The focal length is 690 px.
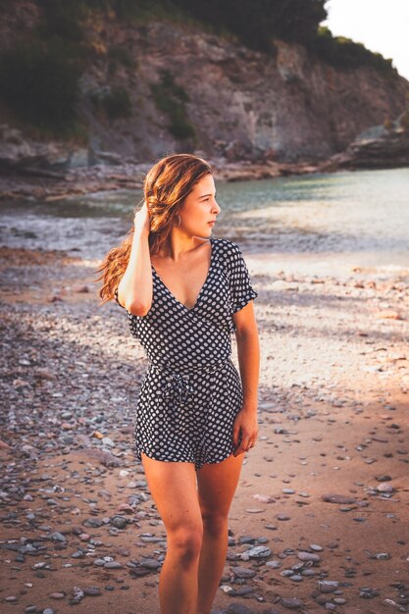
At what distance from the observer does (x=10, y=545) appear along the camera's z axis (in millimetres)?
3629

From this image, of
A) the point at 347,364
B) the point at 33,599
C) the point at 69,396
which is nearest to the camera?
the point at 33,599

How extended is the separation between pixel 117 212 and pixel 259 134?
3502 cm

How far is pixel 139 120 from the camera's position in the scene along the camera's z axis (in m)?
50.3

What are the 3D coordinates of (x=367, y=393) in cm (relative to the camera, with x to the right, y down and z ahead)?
(149, 80, 630)

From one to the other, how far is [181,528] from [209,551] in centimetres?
43

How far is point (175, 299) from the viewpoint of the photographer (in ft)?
8.63

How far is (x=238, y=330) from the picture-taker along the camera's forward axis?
111 inches

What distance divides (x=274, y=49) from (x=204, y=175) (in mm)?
65043

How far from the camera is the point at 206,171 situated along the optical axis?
2721 mm

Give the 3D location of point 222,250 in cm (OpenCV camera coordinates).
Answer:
(7, -23, 279)

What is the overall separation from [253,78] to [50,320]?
55960 millimetres

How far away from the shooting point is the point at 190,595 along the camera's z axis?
8.09 feet

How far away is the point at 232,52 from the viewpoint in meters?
58.7

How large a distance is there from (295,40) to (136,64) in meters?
22.0

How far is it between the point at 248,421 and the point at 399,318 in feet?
22.6

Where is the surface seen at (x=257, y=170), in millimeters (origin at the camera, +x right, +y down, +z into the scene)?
(3841, -9921, 49844)

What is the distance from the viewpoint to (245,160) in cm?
5625

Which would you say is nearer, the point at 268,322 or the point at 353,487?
the point at 353,487

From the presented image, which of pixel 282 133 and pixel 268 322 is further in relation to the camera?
pixel 282 133

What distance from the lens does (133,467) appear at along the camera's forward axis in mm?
4844

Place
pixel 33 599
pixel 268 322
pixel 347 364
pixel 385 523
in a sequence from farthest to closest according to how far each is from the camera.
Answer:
pixel 268 322 → pixel 347 364 → pixel 385 523 → pixel 33 599

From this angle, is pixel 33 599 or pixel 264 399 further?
pixel 264 399
